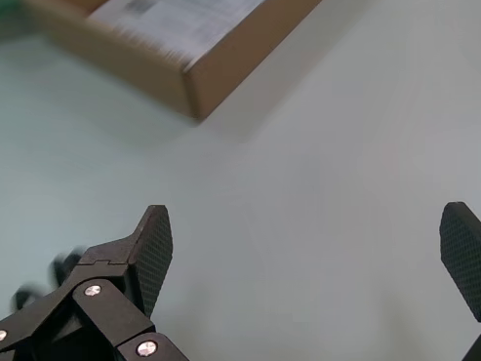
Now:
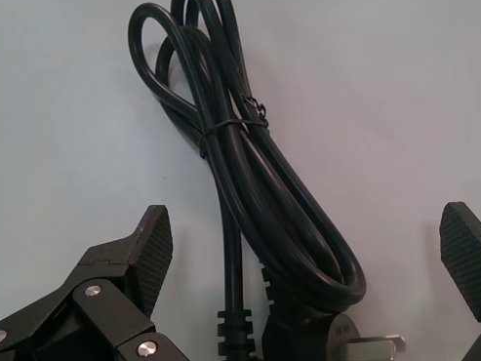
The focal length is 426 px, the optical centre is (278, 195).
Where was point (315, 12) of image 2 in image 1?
[192, 253]
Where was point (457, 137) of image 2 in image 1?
[324, 360]
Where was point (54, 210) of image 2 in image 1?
out of view
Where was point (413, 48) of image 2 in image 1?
[277, 277]
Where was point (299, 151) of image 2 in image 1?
out of view
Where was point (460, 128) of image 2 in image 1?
[325, 351]
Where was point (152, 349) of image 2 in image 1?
on the gripper
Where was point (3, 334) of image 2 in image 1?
on the gripper
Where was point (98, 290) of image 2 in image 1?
on the gripper
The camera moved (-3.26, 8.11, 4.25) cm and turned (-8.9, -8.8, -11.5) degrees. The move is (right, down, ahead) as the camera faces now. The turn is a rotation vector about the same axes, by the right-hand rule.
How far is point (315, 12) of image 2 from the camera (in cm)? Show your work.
Match in image 1: (192, 253)
Lens distortion: small
Corrected for the turn = (192, 253) rotated by (8.9, 8.8, 11.5) degrees = (256, 175)
Parallax in y = 175 − 12 = 163 px
Pixels from centre = 175 − 195 = -20 px
Depth = (focal length × move down − pixels from centre × move ahead) / parallax = (426 × 8.11 − (-20) × 4.25) / 163 = (3454.86 − (-85)) / 163 = 3539.86 / 163 = 21.7 cm
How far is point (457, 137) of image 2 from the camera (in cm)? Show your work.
Match in image 1: (324, 360)
Lens distortion: small
Corrected for the turn = (324, 360) rotated by (8.9, 8.8, 11.5) degrees = (361, 303)
Parallax in y = 303 − 137 = 166 px
Pixels from centre = 303 − 195 = 108 px
Depth = (focal length × move down − pixels from centre × move ahead) / parallax = (426 × 8.11 − 108 × 4.25) / 166 = (3454.86 − 459) / 166 = 2995.86 / 166 = 18.0 cm
